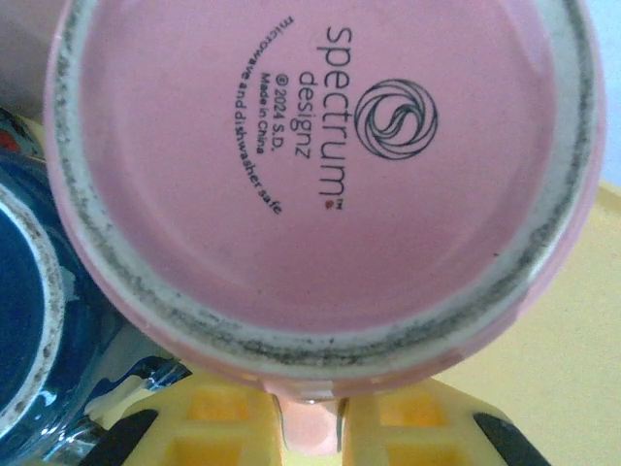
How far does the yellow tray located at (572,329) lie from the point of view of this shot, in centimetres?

Close to 16.0 cm.

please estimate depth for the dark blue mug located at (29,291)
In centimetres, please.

Maybe 8.6 cm.

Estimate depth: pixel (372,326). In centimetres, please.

Looks like 5.5 cm.

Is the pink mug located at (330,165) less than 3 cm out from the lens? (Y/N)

N

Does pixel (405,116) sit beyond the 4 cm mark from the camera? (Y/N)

Y

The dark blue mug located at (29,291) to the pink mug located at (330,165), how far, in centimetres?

They're about 7.5 cm apart.

